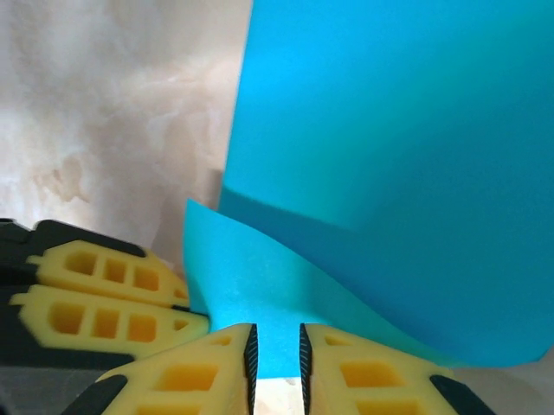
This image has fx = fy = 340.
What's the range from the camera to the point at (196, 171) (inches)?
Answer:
5.2 inches
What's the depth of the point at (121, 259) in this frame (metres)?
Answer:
0.130 metres
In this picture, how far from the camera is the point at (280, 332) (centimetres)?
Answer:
11.3 centimetres
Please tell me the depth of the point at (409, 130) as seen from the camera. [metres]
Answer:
0.082 metres
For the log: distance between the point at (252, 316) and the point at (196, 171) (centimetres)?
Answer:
5.8 centimetres
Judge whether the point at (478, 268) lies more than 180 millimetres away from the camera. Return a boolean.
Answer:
False
